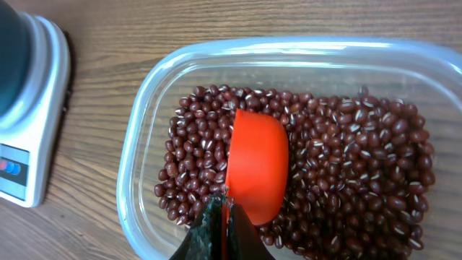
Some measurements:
<question>How far forward is the white kitchen scale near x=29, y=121, measured from the fingertips along where the gripper points?
A: 3.6 inches
B: 6.4 inches
C: 2.0 inches</question>
<answer>B</answer>
<question>Report the horizontal and vertical correction that brings the gripper in line with the bowl near x=409, y=71.
A: 4.3 inches right, 1.8 inches down
B: 4.3 inches left, 1.8 inches up
C: 4.3 inches right, 1.8 inches up
D: 4.3 inches left, 1.8 inches down</question>
<answer>C</answer>
<question>In image terms, is the white kitchen scale left of the end effector?
A: Yes
B: No</question>
<answer>A</answer>
<question>What's the forward offset of the bowl near x=409, y=71 from the fingertips along the tool axis?
A: 6.0 inches
B: 4.1 inches
C: 1.9 inches
D: 2.8 inches</question>
<answer>D</answer>
